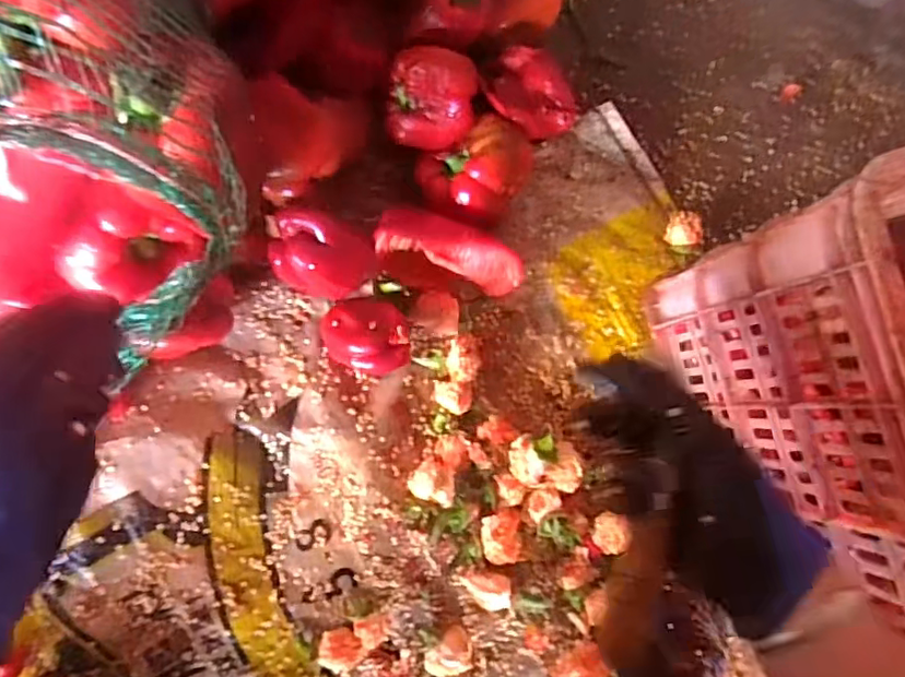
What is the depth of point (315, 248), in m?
0.508
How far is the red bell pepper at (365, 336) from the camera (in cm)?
53.8
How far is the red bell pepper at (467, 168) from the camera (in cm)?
57.7
